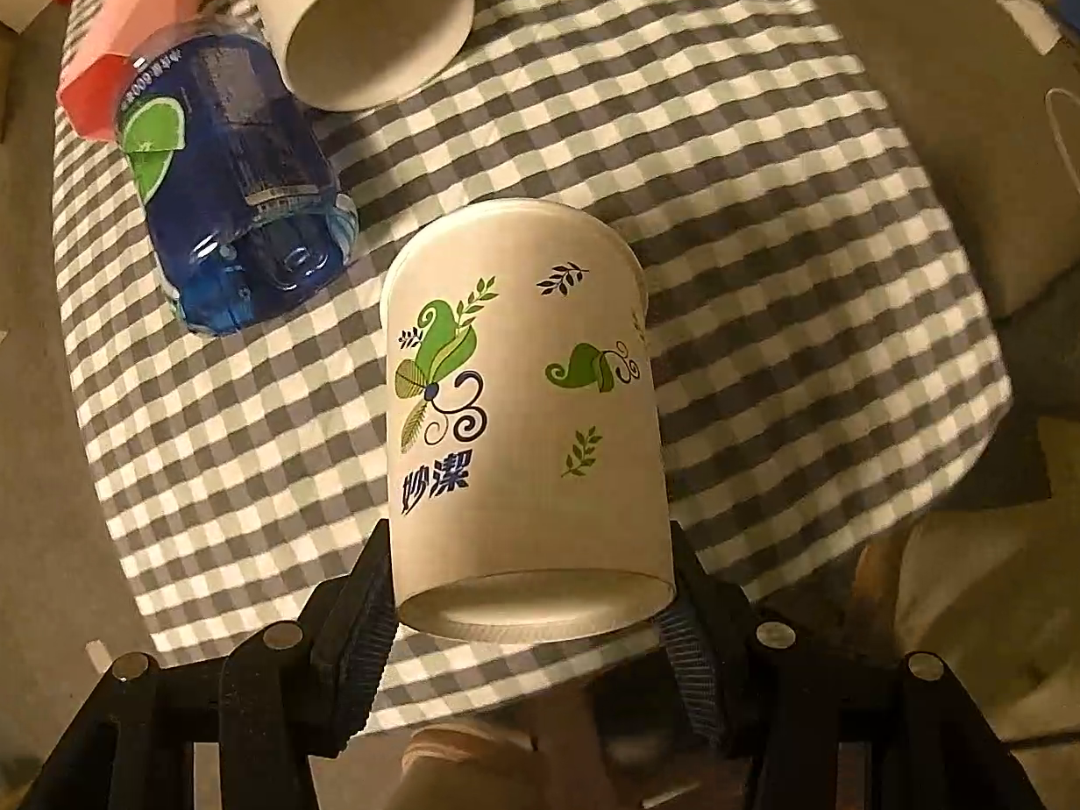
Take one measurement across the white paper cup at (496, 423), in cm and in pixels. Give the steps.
Real size ≈ 5.2 cm
Edges: (387, 432), (657, 412)
Size in pixels = √((657 - 387)² + (432 - 412)²) = 271 px
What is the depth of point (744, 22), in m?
0.172
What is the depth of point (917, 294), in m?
0.165
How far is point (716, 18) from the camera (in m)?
0.174
